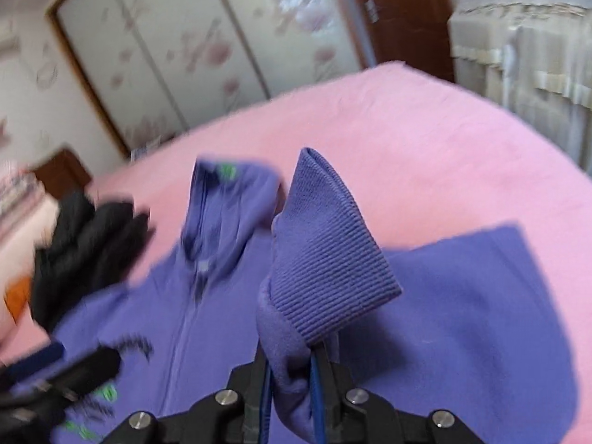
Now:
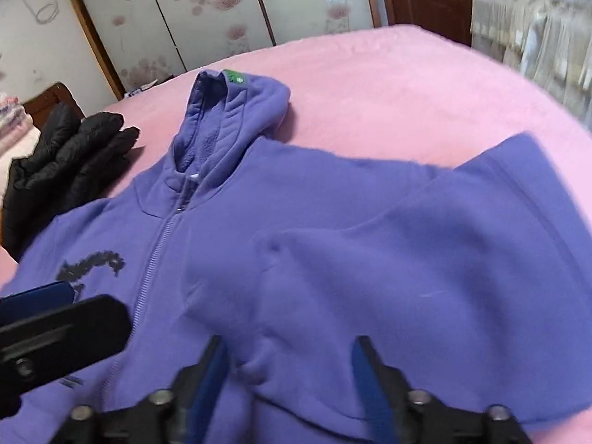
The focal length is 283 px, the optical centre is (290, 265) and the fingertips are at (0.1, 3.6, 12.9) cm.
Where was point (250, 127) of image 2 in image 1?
[247, 221]
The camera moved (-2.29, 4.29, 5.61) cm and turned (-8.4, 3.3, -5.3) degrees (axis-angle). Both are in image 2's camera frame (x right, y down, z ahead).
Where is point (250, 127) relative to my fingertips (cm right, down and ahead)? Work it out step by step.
Match in image 1: (247, 221)
Lens distortion: too large to triangulate
Depth ≈ 29.2 cm
Right of the camera ≈ -4.5 cm
Down from the camera ≈ -15.7 cm
Offset = (right, down, depth) − fingertips = (-4.5, -15.7, 29.2) − (0.1, 3.6, 12.9) = (-4.6, -19.3, 16.3) cm
Would closing now pinch that exact spot? no
